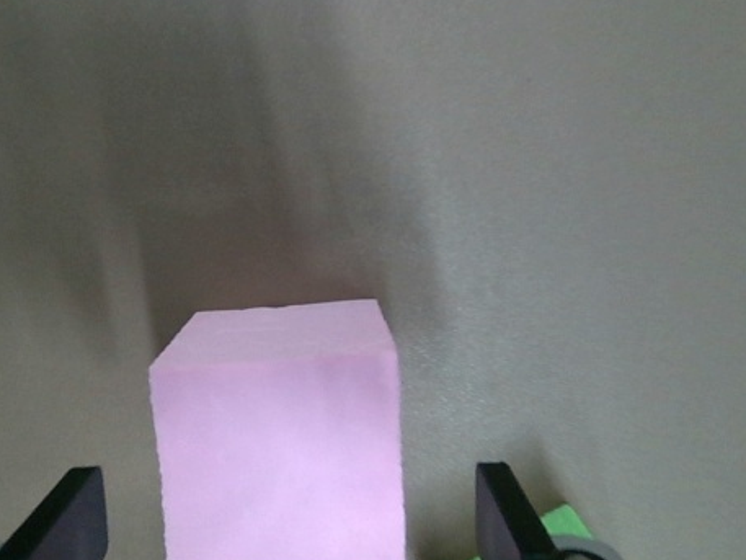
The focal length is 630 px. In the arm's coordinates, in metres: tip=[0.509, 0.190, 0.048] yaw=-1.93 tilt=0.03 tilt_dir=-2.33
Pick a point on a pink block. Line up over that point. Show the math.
Pink block: pixel (273, 399)
Spot straight below the gripper: (292, 472)
Error right in the picture ≈ -0.003 m
Error up in the picture ≈ 0.023 m
Picture right, in the arm's axes = (cos(yaw), sin(yaw)) = (cos(-1.93), sin(-1.93)) = (-0.352, -0.936)
Picture up, in the arm's axes = (-sin(yaw), cos(yaw)) = (0.936, -0.352)
Move = error right * picture right + error up * picture up = -0.003 * (-0.352, -0.936) + 0.023 * (0.936, -0.352) = (0.023, -0.005) m
New position = tip + move = (0.509, 0.190) + (0.023, -0.005) = (0.532, 0.185) m
Distance to move = sqrt(0.023^2 + (-0.005)^2) = 0.024 m
Lined up to begin with (within 0.02 m)? 0.024 >= 0.02, so no
